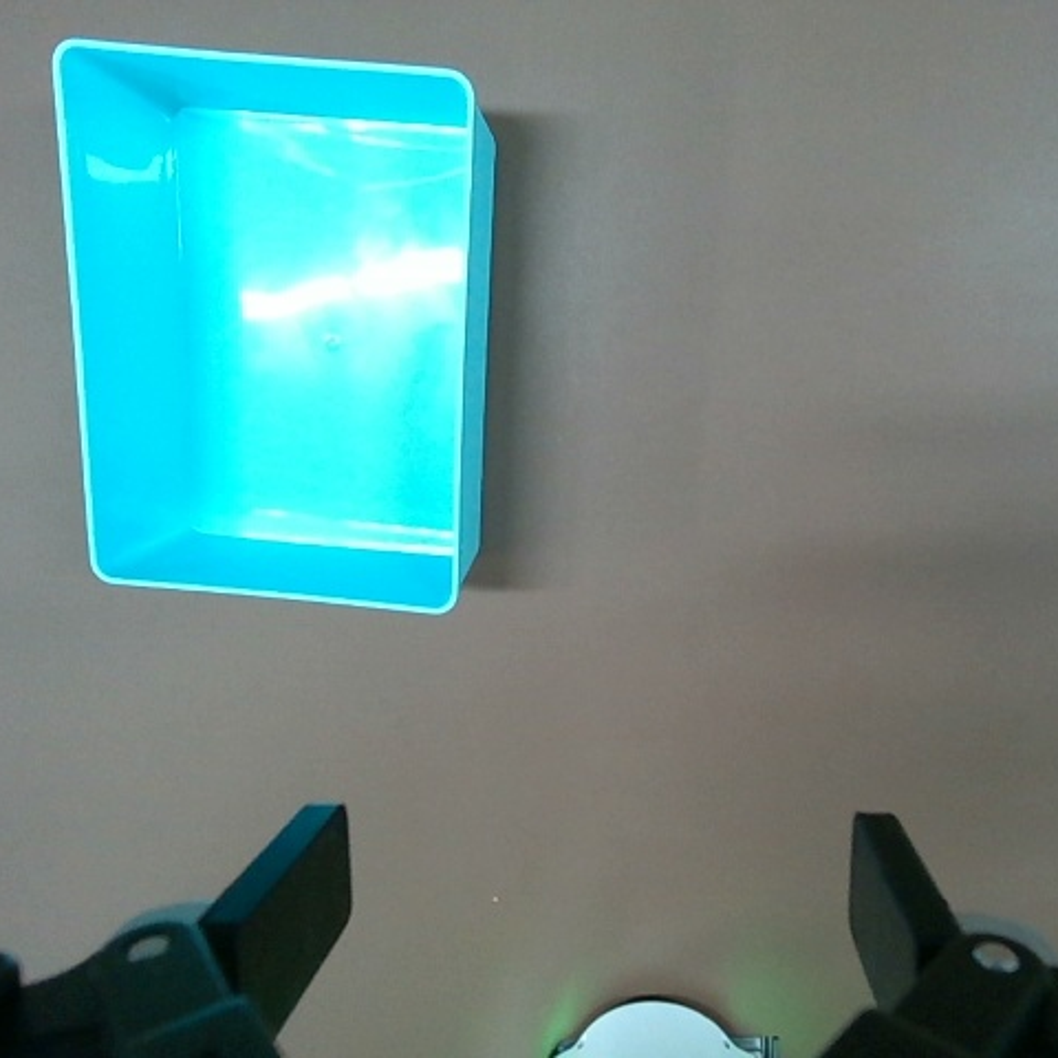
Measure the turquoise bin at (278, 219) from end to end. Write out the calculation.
Physical size: about 32.4 cm
Edges: (255, 594), (276, 58)
Size in pixels = sqrt((276 - 255)^2 + (594 - 58)^2) = 536 px
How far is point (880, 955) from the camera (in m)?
0.131
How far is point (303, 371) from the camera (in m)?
0.615
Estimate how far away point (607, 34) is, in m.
0.553
